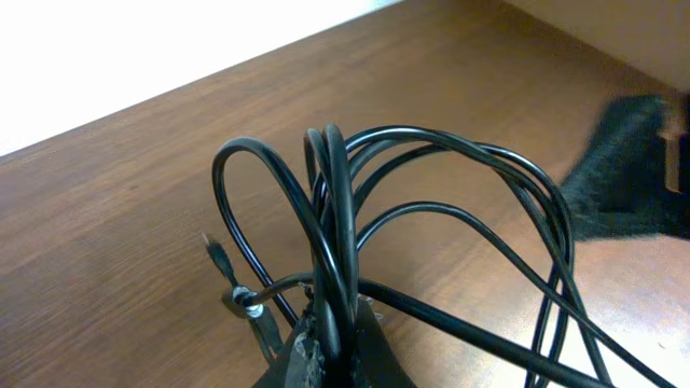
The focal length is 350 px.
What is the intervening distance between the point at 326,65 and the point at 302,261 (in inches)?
12.78

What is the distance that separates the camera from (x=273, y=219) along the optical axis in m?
0.371

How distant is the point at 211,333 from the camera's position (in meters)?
0.300

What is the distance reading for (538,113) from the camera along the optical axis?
0.522m

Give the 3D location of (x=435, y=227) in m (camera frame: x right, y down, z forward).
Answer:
(0.098, 0.036, 0.384)

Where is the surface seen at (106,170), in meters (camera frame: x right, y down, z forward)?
(-0.265, -0.026, 0.384)

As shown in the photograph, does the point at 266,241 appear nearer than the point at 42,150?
Yes

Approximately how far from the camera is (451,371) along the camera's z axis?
30.1 centimetres

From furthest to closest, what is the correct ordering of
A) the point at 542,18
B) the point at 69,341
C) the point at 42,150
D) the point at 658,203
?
the point at 542,18 → the point at 42,150 → the point at 69,341 → the point at 658,203

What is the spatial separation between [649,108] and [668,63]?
25.73 inches

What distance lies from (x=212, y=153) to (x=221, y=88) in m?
0.118

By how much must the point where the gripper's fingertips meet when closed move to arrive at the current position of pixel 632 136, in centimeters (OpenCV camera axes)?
(12.7, -5.9, 5.7)

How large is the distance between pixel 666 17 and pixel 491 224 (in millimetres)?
530

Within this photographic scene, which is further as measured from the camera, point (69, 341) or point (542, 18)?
point (542, 18)

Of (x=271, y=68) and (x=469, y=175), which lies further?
(x=271, y=68)

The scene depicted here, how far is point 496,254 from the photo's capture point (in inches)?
14.65

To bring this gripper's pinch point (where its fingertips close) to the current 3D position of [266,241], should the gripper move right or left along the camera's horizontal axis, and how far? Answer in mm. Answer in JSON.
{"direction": "left", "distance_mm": 79}

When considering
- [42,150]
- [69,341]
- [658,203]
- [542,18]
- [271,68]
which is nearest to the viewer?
[658,203]

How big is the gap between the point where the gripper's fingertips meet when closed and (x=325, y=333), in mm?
21

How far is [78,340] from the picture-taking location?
286mm

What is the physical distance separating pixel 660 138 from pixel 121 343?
384 mm

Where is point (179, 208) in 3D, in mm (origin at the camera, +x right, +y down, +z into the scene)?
(-175, 15, 366)

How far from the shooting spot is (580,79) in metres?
0.589

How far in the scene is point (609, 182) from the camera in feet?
0.508

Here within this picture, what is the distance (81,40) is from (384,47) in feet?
1.350

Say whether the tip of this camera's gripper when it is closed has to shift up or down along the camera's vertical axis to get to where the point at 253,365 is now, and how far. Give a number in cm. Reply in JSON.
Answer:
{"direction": "down", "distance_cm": 10.8}

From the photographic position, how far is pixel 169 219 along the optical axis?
0.358 m
